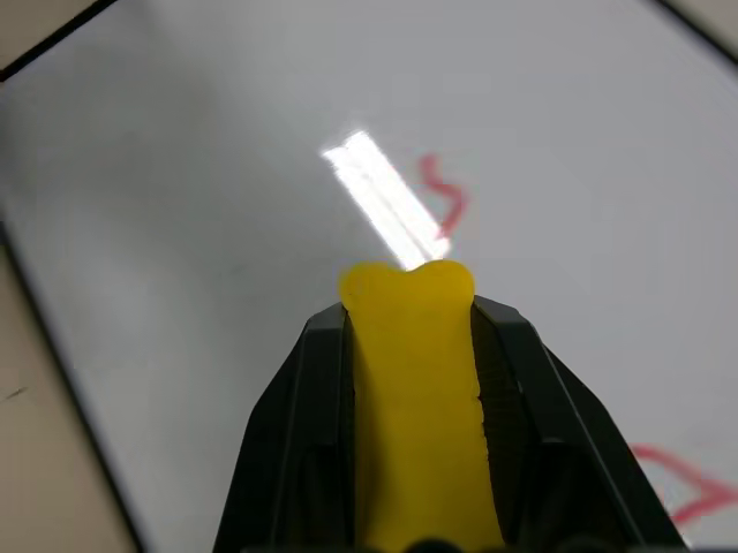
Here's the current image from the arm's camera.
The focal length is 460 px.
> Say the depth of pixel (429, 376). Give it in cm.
Around 8.6 cm.
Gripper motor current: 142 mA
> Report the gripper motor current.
The gripper motor current is 142 mA.
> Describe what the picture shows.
A black gripper holds a yellow object over a glossy whitish surface with dark edges, red marks and a bright light reflection.
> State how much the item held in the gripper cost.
Can't tell from the photo.
